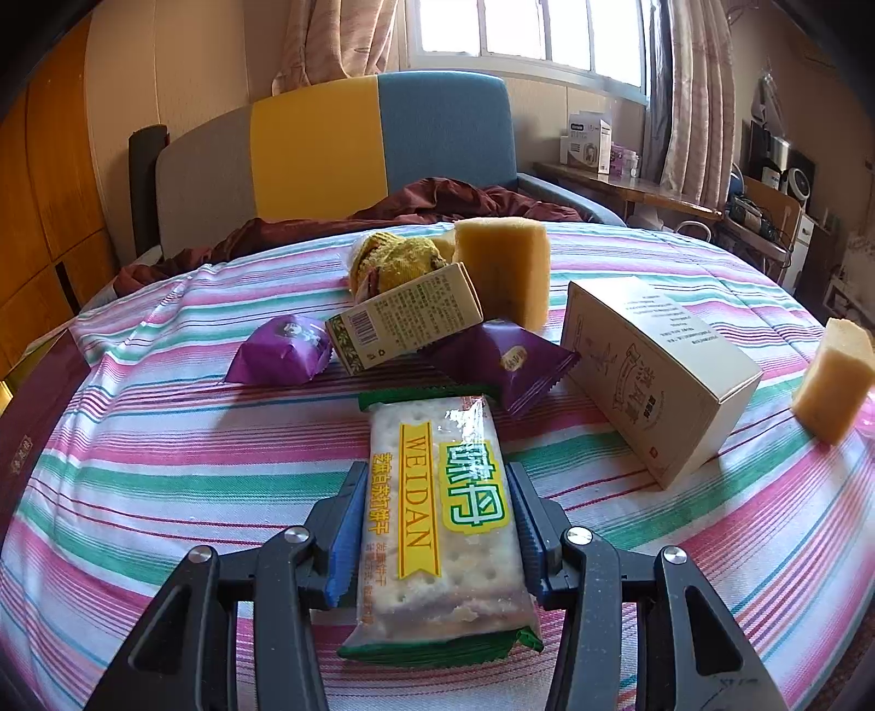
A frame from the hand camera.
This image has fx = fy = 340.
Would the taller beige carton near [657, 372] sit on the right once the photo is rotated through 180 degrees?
no
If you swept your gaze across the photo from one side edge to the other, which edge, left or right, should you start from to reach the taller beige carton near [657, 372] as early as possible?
right
